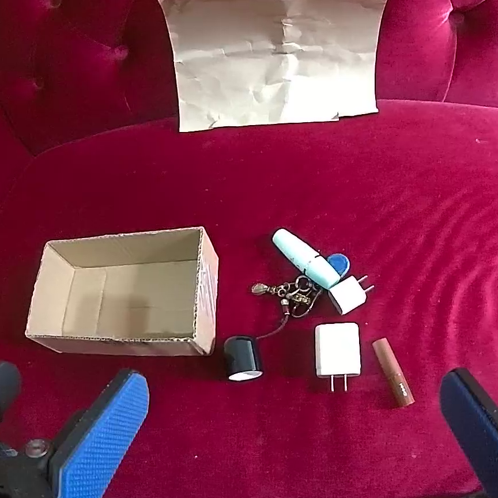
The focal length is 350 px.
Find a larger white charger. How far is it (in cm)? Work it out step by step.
Pixel: (336, 349)
Opposite edges: (315, 357), (359, 356)
Size in the image = √((359 − 315)² + (357 − 356)²) = 44 px
Actual size ≈ 4.2 cm
Distance from the camera = focal length × actual size ÷ size in the image = 350 × 4.2 ÷ 44 = 33.4 cm
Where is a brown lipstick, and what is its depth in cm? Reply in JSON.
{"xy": [392, 370], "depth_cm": 32.5}
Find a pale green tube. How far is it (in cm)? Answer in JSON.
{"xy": [306, 257], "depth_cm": 37.2}
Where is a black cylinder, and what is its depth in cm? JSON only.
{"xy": [242, 358], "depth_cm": 32.1}
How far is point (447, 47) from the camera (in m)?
0.442
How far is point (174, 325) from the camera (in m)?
0.362
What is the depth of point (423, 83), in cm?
49.5
